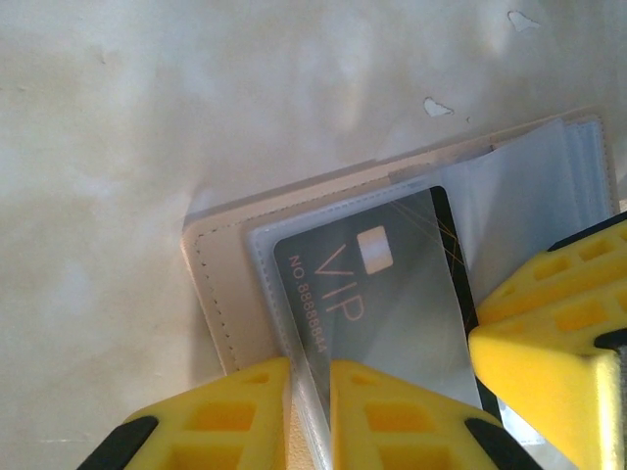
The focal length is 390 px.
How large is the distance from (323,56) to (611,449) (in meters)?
0.111

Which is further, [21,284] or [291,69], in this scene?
[291,69]

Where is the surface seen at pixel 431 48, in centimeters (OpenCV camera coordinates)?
(3.8, -5.8, 11.7)

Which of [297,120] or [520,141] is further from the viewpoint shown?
[520,141]

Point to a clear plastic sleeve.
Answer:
[529, 187]

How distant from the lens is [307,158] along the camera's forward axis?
0.100 metres

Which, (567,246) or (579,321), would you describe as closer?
(579,321)

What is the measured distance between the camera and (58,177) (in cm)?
7.7

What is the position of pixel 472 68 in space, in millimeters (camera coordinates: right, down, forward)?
(54, -55, 124)

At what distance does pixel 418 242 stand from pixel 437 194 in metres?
0.015

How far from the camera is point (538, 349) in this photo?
87 mm

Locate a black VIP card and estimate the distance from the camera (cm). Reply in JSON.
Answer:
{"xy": [382, 295], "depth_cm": 10.4}

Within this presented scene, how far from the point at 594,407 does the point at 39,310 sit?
0.114m

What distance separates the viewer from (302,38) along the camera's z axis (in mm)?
99

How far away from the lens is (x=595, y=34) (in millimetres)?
152

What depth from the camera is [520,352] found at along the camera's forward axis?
0.092m

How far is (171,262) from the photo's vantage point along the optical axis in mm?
87

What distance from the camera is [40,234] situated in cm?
7.6

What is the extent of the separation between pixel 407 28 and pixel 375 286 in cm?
7.6
